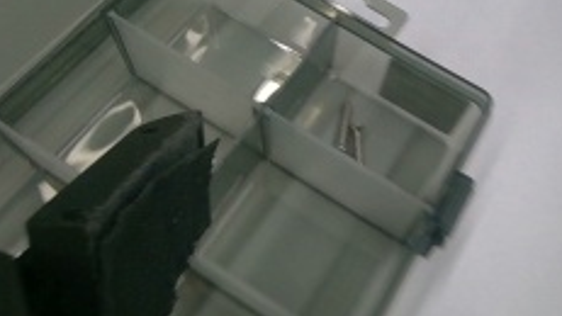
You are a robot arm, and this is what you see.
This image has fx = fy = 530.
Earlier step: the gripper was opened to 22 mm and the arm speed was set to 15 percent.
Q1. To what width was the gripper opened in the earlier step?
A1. 22 mm

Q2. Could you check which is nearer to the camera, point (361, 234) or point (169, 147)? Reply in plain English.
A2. Depth-wise, of point (361, 234) and point (169, 147), the nearer is point (169, 147).

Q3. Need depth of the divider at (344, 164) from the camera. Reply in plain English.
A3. Measured from the camera, the divider at (344, 164) is 17 cm away.

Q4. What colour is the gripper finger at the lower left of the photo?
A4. Black

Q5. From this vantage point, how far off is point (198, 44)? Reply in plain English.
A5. The image puts point (198, 44) at a depth of 23 cm.

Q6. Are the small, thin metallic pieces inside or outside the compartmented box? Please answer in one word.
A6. Inside

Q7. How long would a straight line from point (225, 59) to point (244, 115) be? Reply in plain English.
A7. In the real scene, point (225, 59) and point (244, 115) are separated by 5 cm, point to point.

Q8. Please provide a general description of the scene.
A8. A translucent plastic box divided into several compartments rests on a pale surface. One compartment contains a few small, thin metallic pieces, while others appear empty. A dark gripper finger extends into view from the lower left, partly covering the box.

